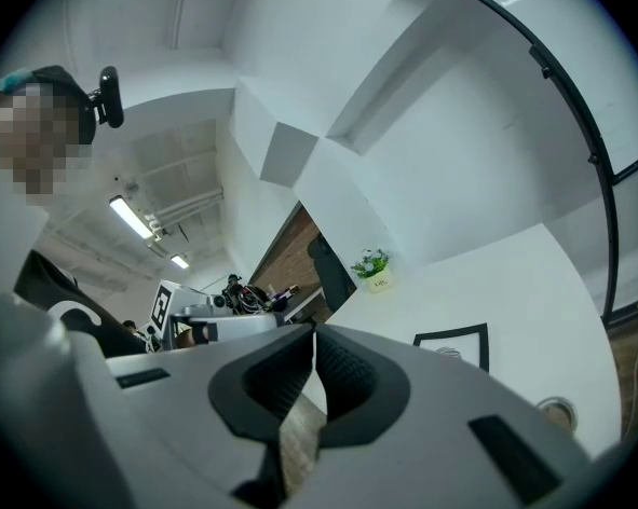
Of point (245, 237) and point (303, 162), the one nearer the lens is point (303, 162).
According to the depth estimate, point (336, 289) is 1.122 metres from the camera.
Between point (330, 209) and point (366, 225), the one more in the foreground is point (366, 225).
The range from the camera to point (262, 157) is 0.750 metres.
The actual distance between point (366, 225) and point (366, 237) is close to 0.060 metres.
